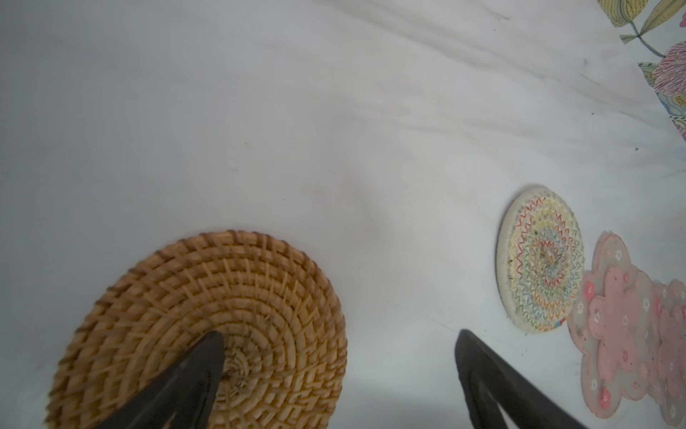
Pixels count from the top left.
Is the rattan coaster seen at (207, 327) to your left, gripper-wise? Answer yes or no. yes
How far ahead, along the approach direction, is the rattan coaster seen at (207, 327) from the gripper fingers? about 6 mm
